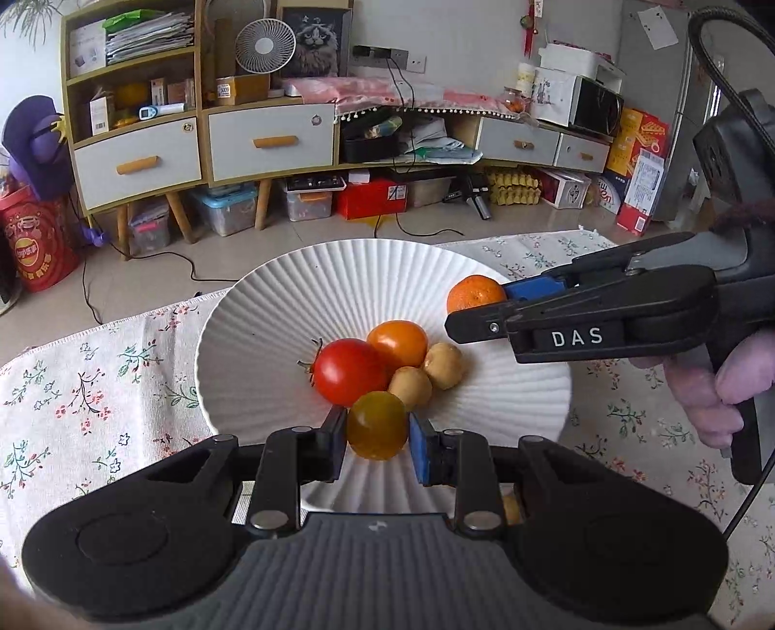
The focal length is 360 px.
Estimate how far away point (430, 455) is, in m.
0.11
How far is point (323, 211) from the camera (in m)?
1.09
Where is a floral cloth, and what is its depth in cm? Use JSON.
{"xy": [100, 403], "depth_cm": 18.1}
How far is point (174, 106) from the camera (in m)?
0.68
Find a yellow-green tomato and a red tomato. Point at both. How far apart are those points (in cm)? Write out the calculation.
Yellow-green tomato: pixel (378, 423), depth ≈ 14.4 cm
Red tomato: pixel (348, 368), depth ≈ 17.9 cm
Difference across the image ≈ 2.4 cm
Depth difference = 17.9 - 14.4 = 3.5 cm
Straight-line distance = sqrt(difference across the image^2 + depth difference^2) = sqrt(2.4^2 + 3.5^2) = 4.2 cm
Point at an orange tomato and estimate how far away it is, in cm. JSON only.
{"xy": [399, 339], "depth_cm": 20.1}
